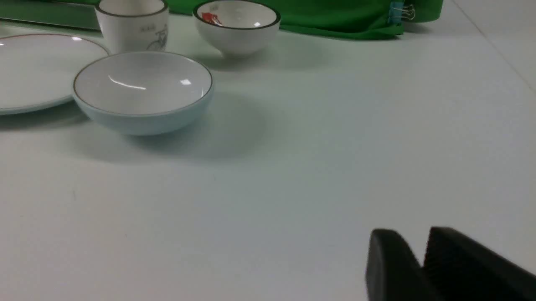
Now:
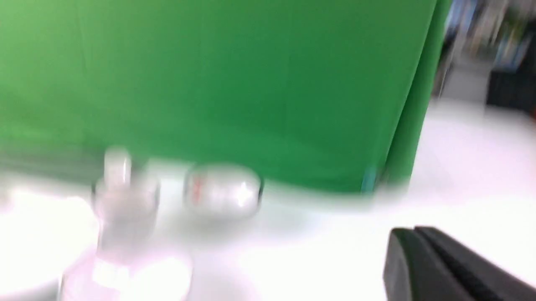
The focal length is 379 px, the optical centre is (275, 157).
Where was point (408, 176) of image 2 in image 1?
[437, 15]
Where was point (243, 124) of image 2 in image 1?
out of view
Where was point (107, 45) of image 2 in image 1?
out of view
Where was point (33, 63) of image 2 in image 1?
out of view
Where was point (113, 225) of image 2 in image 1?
[121, 45]
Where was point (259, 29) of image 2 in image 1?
out of view
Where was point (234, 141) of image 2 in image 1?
out of view
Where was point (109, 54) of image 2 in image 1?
out of view
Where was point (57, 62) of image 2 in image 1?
out of view
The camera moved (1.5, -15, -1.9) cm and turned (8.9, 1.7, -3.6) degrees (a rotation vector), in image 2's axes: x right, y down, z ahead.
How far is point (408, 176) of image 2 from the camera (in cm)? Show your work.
Match in image 1: (437, 15)
Lens distortion: small
Corrected for the turn = (437, 15) rotated by (-8.9, -1.7, 3.6) degrees = (424, 90)
Disparity in y = 90 - 176 = -86 px
Pixels from centre = 90 - 157 = -67 px
Depth = (focal length * move down - pixels from centre * move ahead) / disparity = (379 * (-15) - (-67) * (-1.9)) / (-86) = (-5685 - 127.3) / (-86) = -5812.3 / (-86) = 67.6 cm
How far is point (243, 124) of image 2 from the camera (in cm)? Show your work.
Match in image 1: out of view, so can't triangulate
Estimated depth ~ 61.0 cm
